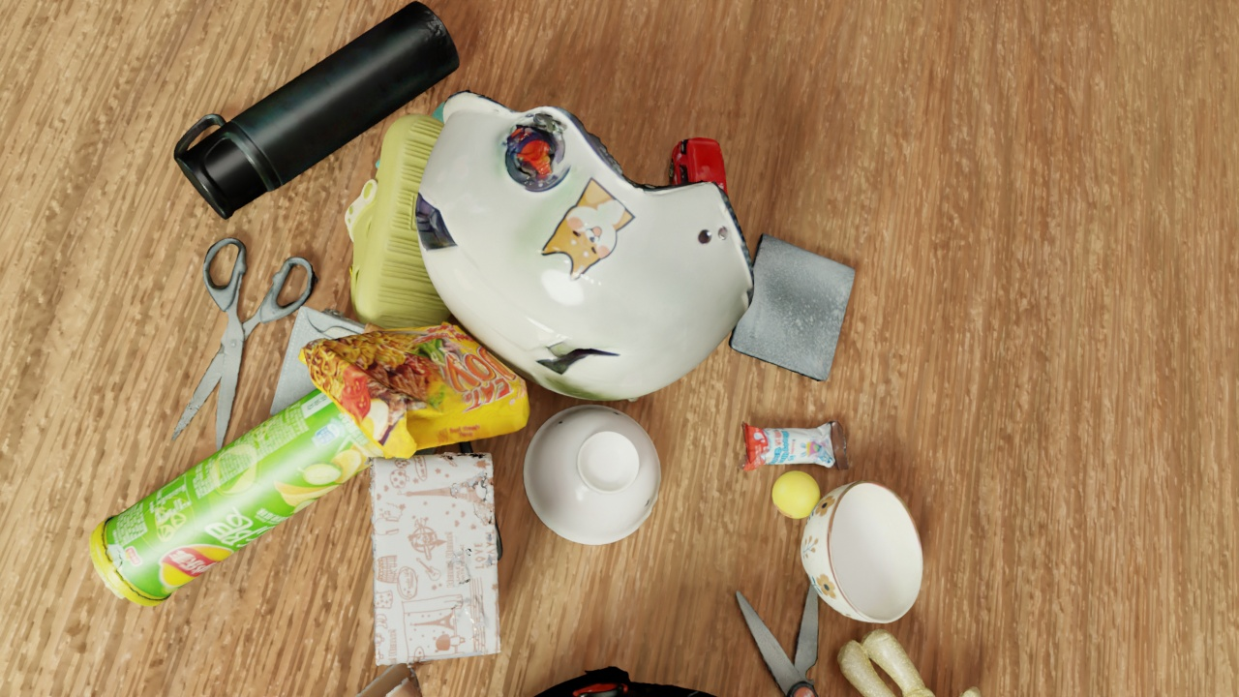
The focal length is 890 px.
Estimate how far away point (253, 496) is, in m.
0.594
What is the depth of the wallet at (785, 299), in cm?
82.3
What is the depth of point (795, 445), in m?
0.768
